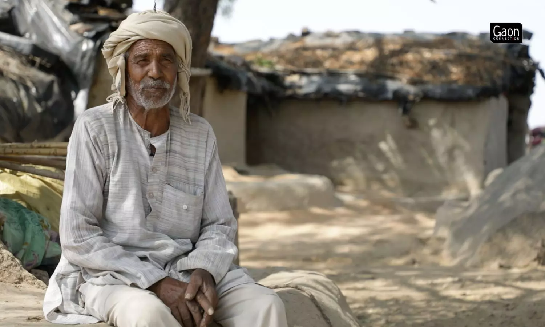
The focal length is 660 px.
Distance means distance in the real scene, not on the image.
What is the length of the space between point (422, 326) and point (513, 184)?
260 centimetres

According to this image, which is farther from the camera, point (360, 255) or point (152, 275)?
point (360, 255)

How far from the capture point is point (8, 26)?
26.2 ft

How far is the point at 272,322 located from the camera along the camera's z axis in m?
2.31

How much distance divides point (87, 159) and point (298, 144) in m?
11.4

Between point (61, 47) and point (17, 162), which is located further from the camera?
point (61, 47)

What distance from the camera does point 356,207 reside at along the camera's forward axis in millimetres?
10383

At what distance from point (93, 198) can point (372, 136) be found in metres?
11.1

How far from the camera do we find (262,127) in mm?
14023

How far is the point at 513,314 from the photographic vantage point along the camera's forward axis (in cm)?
429

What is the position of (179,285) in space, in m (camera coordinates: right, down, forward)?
(-0.34, 0.44, 2.38)

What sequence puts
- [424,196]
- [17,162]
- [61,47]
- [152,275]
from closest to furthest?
[152,275]
[17,162]
[61,47]
[424,196]

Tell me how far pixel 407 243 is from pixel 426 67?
642cm

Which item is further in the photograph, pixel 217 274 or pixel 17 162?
pixel 17 162

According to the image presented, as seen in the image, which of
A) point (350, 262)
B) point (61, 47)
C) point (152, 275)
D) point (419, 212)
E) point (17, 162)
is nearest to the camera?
point (152, 275)

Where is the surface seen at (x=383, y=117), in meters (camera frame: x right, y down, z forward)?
(2.22, -0.91, 13.11)

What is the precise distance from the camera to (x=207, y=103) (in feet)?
37.1

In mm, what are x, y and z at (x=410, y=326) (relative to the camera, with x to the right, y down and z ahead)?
(898, 1064, 4285)

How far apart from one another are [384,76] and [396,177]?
203cm

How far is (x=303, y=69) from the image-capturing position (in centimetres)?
1347

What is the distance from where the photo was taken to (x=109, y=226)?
2.53m

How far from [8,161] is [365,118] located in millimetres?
9971

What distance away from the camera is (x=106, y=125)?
2559 mm
